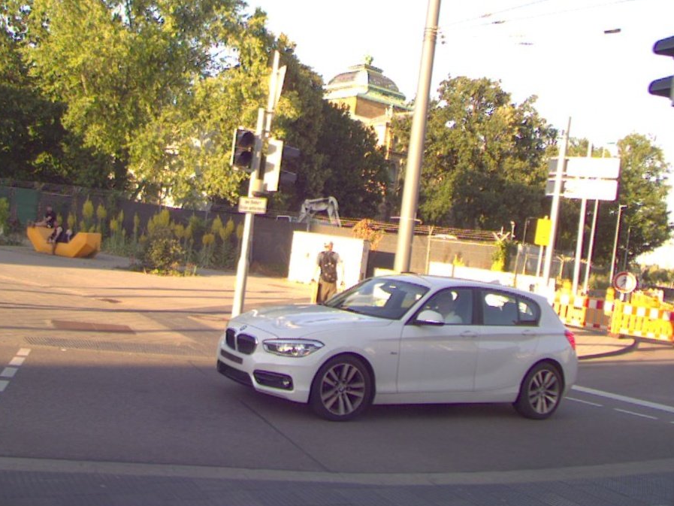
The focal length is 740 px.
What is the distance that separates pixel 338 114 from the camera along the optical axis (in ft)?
224

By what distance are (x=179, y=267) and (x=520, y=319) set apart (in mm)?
17090

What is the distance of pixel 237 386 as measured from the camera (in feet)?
27.6

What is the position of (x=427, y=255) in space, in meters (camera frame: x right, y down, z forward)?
(3.26, 0.08, 28.31)

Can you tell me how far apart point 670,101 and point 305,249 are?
2274 cm

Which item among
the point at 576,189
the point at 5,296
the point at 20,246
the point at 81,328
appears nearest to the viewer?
the point at 81,328

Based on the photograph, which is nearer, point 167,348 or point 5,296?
point 167,348

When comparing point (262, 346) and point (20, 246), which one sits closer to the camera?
point (262, 346)

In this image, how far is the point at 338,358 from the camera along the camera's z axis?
6976mm

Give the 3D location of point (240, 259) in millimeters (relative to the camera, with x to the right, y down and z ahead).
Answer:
(-3975, 271, 29780)

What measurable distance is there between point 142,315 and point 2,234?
22061 mm

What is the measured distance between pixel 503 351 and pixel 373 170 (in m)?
60.1

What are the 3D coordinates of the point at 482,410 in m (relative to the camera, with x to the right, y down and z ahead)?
(1.67, 1.78, 8.96)

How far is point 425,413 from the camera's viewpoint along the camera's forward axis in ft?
27.0

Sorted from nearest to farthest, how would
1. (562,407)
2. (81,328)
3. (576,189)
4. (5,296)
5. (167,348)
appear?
(562,407) → (167,348) → (81,328) → (5,296) → (576,189)

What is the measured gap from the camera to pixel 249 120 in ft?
140

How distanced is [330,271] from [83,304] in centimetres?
522

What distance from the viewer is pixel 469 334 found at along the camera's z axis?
795cm

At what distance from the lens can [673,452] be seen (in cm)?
797

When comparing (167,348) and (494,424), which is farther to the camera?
(167,348)

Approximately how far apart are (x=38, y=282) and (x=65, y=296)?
242 centimetres

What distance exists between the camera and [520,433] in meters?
7.83

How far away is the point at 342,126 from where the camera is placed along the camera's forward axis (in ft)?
223
